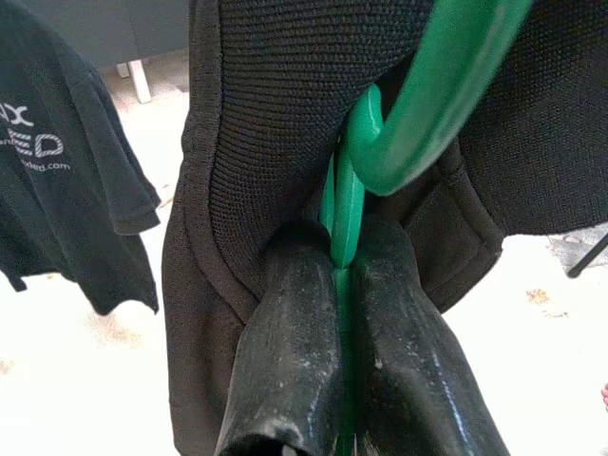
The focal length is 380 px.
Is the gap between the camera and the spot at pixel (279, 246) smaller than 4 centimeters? No.
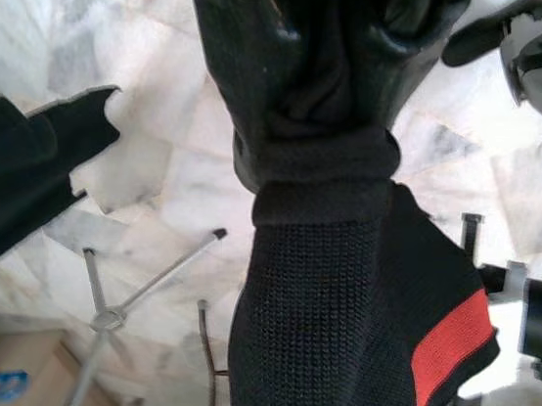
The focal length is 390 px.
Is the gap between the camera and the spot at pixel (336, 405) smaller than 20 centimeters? Yes.
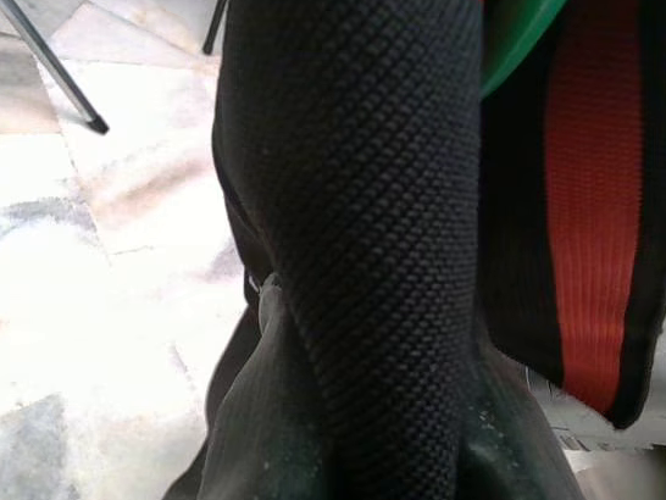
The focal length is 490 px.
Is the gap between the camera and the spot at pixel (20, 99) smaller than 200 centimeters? Yes.
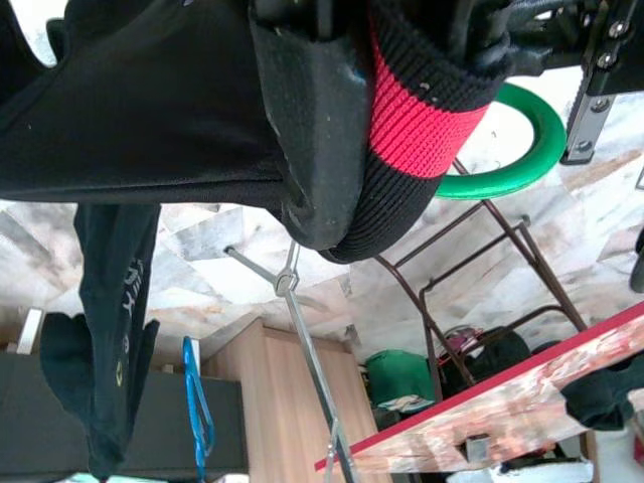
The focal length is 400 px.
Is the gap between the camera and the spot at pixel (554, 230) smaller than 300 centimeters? Yes.
